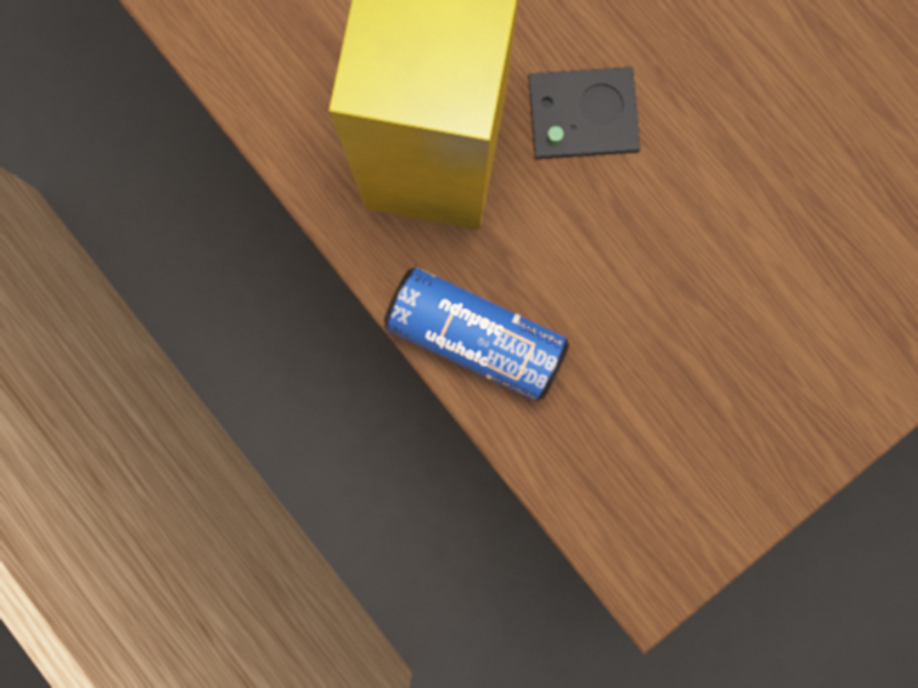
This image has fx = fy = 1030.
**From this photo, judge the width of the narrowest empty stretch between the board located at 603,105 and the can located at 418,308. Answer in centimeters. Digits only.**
12.4

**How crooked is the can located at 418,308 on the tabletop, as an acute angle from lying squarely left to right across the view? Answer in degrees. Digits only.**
26

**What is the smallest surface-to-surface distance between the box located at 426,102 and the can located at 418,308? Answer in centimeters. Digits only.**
4.3

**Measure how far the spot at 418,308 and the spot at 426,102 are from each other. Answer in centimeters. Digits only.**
20.7

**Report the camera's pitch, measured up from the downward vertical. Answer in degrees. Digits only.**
6

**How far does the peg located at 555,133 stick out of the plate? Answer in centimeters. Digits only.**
1.6

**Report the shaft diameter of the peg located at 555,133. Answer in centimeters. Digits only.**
1.1

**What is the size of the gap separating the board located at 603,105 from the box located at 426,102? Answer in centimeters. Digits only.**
1.9

